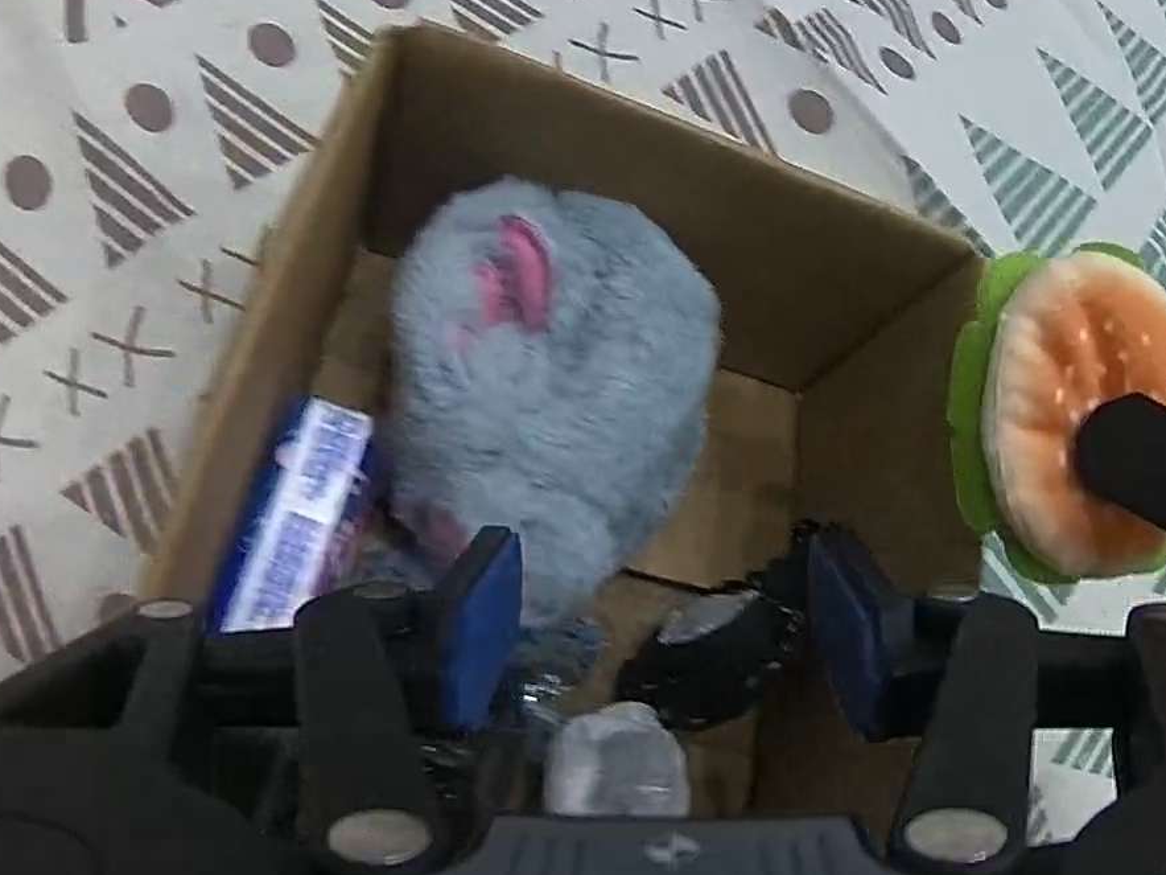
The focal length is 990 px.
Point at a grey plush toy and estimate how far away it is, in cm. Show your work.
Pixel: (549, 324)
Opposite edges: (394, 381), (703, 432)
Size in pixels = √((703 − 394)² + (432 − 381)²) = 313 px
Real size ≈ 7.1 cm
Depth = focal length × real size ÷ size in pixels = 990 × 7.1 ÷ 313 = 22.5 cm
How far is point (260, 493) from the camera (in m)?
0.187
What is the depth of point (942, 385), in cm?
22.8
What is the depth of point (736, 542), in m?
0.273
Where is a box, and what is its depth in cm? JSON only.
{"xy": [844, 295], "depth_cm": 25.6}
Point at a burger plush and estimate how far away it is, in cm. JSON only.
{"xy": [1063, 336], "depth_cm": 16.4}
